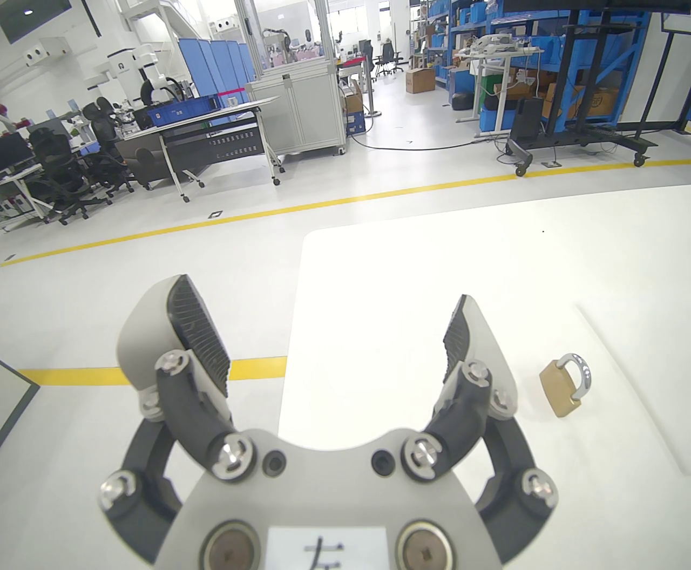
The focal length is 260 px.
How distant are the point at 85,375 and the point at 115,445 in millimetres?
527

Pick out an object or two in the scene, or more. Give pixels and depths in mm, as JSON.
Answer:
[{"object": "padlock", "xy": [563, 390], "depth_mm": 231}]

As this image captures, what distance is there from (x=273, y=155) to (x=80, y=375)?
8.282ft

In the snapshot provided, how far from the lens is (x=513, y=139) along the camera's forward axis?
6.529ft

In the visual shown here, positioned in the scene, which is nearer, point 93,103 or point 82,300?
point 82,300

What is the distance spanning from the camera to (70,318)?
1655 millimetres

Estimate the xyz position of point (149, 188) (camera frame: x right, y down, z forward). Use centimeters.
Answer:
(-246.3, -128.5, 328.4)

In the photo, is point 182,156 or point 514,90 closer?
point 514,90

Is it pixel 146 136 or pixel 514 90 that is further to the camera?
pixel 146 136

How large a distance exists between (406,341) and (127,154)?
160.81 inches

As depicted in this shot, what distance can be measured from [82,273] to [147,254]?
1.974ft

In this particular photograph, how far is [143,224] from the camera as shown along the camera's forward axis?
252.5 cm

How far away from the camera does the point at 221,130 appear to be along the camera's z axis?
252.7 cm

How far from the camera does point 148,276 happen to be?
6.024 feet

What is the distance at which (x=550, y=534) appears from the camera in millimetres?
180

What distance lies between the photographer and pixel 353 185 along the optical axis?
230.8 centimetres

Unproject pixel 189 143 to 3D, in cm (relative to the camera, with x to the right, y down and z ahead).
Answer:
(-150.1, -145.3, 255.2)

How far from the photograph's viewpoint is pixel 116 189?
3.595 m
